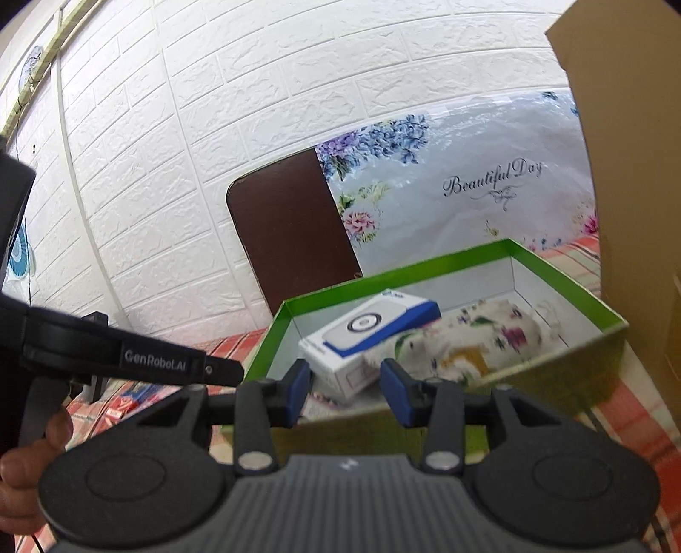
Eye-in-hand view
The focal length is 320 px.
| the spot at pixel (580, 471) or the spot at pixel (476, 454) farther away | The spot at pixel (476, 454) |
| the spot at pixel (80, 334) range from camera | 8 cm |
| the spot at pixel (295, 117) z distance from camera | 42 cm |
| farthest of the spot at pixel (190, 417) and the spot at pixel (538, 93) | The spot at pixel (538, 93) |
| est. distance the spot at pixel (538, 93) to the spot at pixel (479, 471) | 53 cm |
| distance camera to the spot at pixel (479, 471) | 5 cm |
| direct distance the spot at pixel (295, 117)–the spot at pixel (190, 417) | 46 cm |
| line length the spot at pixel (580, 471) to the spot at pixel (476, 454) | 13 cm |
